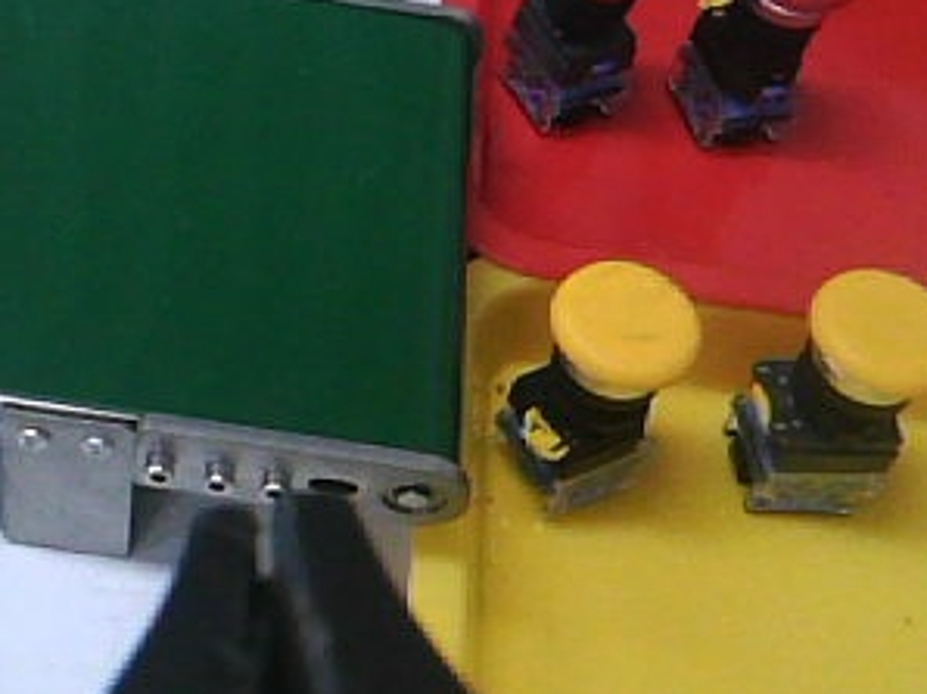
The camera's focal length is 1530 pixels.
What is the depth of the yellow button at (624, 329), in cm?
37.7
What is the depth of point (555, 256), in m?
0.449
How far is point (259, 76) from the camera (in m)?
0.432
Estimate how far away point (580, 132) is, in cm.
51.8
